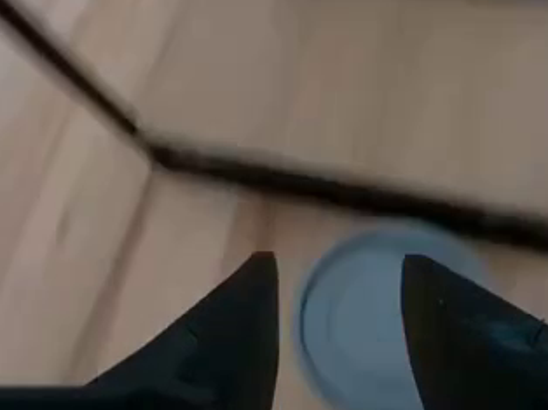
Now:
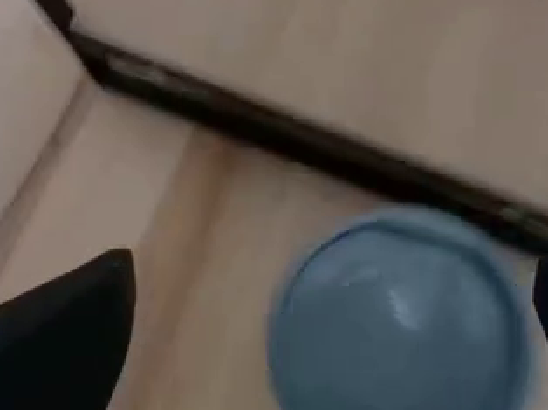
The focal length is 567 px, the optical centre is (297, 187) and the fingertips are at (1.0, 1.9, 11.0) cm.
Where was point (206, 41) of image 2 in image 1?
[238, 123]
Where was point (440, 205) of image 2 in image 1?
[442, 219]
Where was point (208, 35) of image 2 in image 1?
[239, 119]
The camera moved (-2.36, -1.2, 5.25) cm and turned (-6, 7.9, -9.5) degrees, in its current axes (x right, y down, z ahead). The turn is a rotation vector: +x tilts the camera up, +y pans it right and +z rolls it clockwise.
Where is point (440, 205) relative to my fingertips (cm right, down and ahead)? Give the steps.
Same point in image 1: (442, 219)
Lens distortion: small
Corrected for the turn = (442, 219) rotated by (6, -7.9, 9.5) degrees = (359, 176)
Shift in x = 359 − 440 = -81 px
Pixels from centre = 359 − 297 = 62 px
Depth = (focal length × move right − pixels from centre × move ahead) ÷ shift = (567 × (-2.36) − 62 × 5.25) ÷ (-81) = (-1338.12 − 325.5) ÷ (-81) = -1663.62 ÷ (-81) = 20.5 cm
Right of the camera = (x − centre x) × depth ÷ focal length = (440 − 297) × 20.5 ÷ 567 = 5.2 cm
Down from the camera = (y − centre y) × depth ÷ focal length = (205 − 187) × 20.5 ÷ 567 = 0.7 cm
Offset = (right, down, depth) − fingertips = (5.2, 0.7, 20.5) − (1.0, 1.9, 11.0) = (4.2, -1.2, 9.5) cm
Between the fingers? no
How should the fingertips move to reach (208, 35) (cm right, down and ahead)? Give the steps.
Same point in image 1: (239, 119)
Lens distortion: small
Corrected for the turn = (239, 119) rotated by (6, -7.9, 9.5) degrees = (174, 40)
Shift in x = 174 − 208 = -34 px
Pixels from centre = 174 − 297 = -123 px
Depth = (focal length × move right − pixels from centre × move ahead) ÷ shift = (567 × (-2.36) − (-123) × 5.25) ÷ (-34) = (-1338.12 − (-645.75)) ÷ (-34) = -692.37 ÷ (-34) = 20.4 cm
Right of the camera = (x − centre x) × depth ÷ focal length = (208 − 297) × 20.4 ÷ 567 = -3.2 cm
Down from the camera = (y − centre y) × depth ÷ focal length = (35 − 187) × 20.4 ÷ 567 = -5.5 cm
Offset = (right, down, depth) − fingertips = (-3.2, -5.5, 20.4) − (1.0, 1.9, 11.0) = (-4.2, -7.4, 9.4) cm
Between the fingers? no
